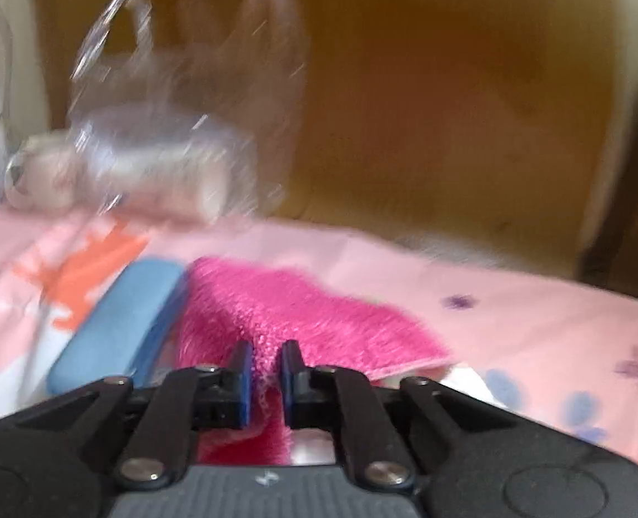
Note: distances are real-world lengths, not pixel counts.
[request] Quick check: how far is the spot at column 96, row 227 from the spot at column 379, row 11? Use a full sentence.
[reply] Measured in 3D, the distance from the spot at column 96, row 227 to the spot at column 379, row 11 is 374 mm.
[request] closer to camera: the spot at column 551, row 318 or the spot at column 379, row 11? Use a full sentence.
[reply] Measured from the camera, the closer of the spot at column 551, row 318 and the spot at column 379, row 11 is the spot at column 551, row 318.
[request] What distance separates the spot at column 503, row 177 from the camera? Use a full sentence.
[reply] The distance between the lens and the spot at column 503, row 177 is 428 mm.
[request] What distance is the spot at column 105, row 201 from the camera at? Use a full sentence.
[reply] From the look of it, the spot at column 105, row 201 is 422 mm from the camera.
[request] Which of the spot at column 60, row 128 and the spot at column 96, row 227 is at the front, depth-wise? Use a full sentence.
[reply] Of the spot at column 60, row 128 and the spot at column 96, row 227, the one in front from the camera's view is the spot at column 96, row 227.
